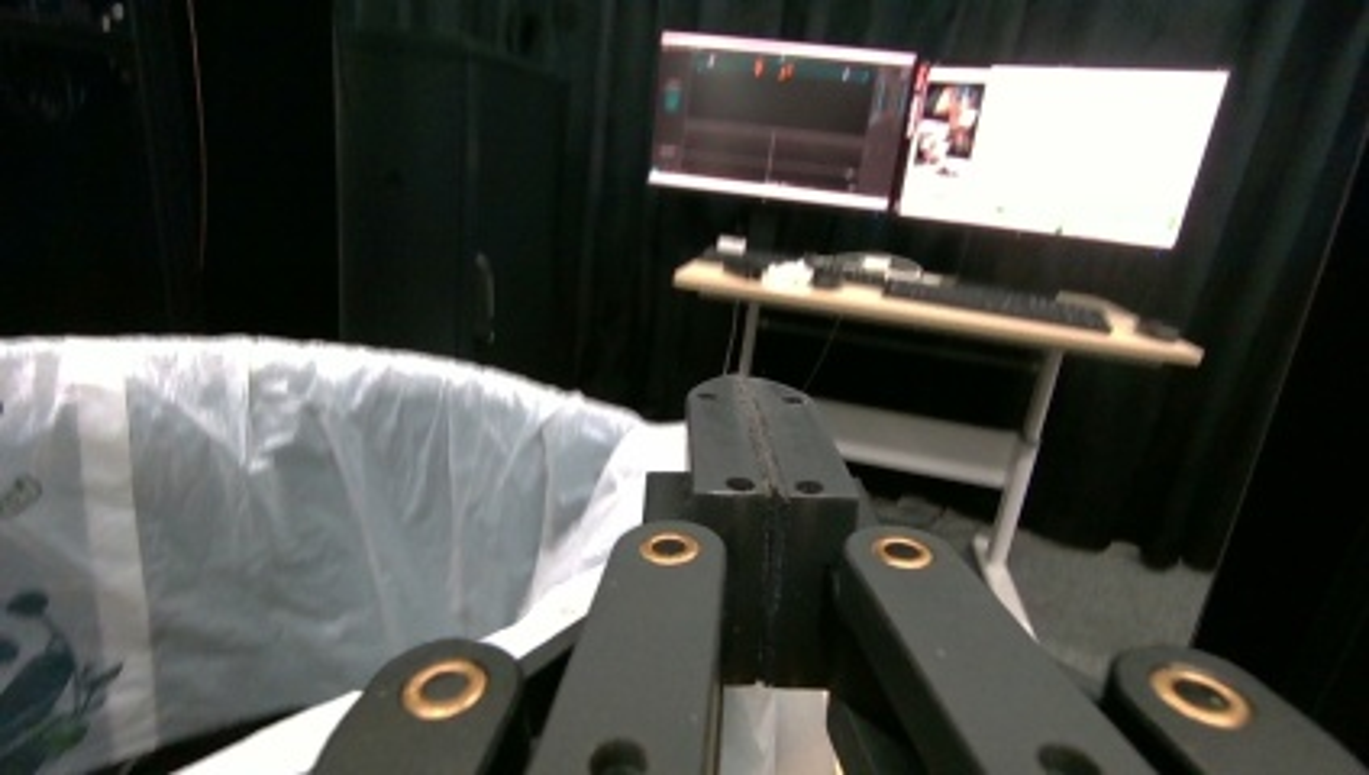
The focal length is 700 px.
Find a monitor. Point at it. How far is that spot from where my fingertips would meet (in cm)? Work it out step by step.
Where the fingertips would meet: at (738, 428), depth: about 11.2 cm
Monitor: at (782, 114), depth: about 167.1 cm
Forward = object depth - fingertip depth = 167.1 - 11.2 = 155.9 cm
Right of the fingertips: about 22.9 cm
Down from the fingertips: about -65.6 cm
Distance = sqrt(forward^2 + right^2 + down^2) = sqrt(155.9^2 + 22.9^2 + (-65.6)^2) = 170.7 cm
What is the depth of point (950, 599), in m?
0.063
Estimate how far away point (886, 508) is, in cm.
204.7
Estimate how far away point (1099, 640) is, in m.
1.611
